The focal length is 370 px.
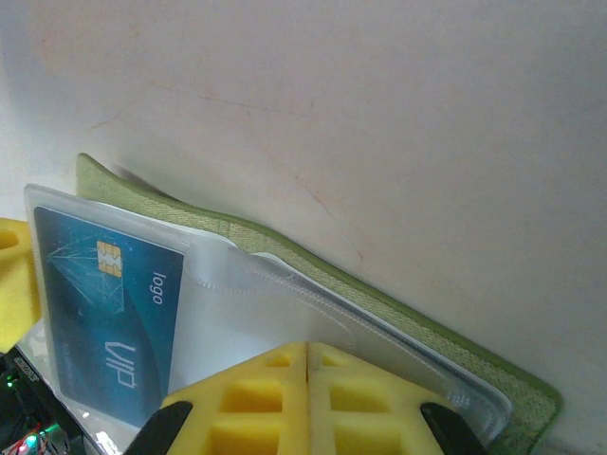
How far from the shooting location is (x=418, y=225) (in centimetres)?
7.5

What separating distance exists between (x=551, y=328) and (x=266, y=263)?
0.209 feet

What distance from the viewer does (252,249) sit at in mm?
100

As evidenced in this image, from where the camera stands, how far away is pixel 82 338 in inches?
5.15

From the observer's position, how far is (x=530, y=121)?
0.059m

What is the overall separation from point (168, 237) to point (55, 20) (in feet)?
0.355

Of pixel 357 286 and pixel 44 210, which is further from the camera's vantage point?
pixel 44 210

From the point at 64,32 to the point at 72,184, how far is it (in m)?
0.066

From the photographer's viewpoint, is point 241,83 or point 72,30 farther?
point 72,30

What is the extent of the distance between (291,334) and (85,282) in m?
0.071

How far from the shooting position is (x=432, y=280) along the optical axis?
7.7cm

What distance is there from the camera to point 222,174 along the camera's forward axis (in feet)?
0.355

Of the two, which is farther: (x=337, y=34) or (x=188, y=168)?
(x=188, y=168)

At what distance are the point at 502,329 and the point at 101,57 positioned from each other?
14.7 centimetres

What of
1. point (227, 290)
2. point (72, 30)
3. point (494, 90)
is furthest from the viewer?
point (72, 30)

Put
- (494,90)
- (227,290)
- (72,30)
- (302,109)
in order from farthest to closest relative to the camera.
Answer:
1. (72,30)
2. (227,290)
3. (302,109)
4. (494,90)

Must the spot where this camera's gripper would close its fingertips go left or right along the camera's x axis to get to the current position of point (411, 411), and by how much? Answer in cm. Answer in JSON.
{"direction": "right", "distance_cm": 1.7}

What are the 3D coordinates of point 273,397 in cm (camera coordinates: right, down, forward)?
(-0.6, 3.3, 7.3)

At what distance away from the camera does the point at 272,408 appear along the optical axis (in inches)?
2.91

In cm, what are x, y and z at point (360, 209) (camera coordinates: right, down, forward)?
(1.3, -0.4, 8.3)

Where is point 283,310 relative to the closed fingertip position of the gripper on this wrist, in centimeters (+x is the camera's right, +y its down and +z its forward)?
(-0.6, -1.2, 0.5)

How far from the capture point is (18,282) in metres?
0.139

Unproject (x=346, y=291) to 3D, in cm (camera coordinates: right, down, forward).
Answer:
(1.1, 1.5, 8.9)

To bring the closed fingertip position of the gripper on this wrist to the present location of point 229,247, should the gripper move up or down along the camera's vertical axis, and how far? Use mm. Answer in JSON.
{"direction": "up", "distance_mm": 28}

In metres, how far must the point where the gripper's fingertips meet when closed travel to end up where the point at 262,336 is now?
0.017

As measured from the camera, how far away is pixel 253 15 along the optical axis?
0.086 m

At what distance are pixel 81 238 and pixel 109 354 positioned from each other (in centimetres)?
4.4
